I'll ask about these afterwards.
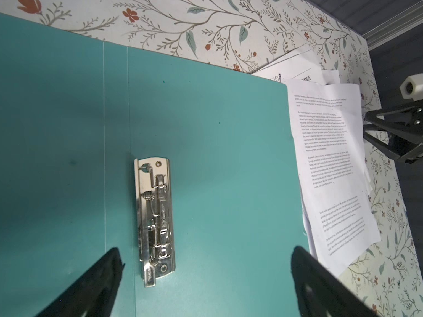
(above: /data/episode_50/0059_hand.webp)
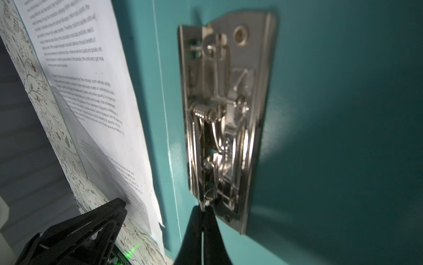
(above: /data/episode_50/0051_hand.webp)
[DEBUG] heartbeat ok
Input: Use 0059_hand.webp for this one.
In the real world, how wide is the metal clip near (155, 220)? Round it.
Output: 3 cm
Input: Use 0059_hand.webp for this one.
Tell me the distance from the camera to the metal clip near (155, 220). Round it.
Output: 17 cm
